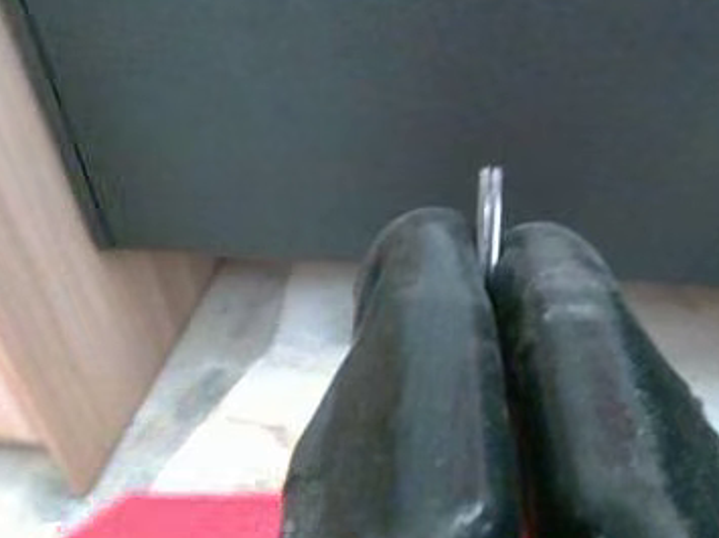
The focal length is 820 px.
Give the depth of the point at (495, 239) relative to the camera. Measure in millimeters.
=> ~88 mm
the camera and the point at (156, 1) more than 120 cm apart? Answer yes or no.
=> No
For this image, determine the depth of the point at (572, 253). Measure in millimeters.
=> ~80 mm
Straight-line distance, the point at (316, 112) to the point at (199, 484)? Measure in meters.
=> ~0.421 m
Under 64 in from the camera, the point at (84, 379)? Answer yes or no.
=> Yes
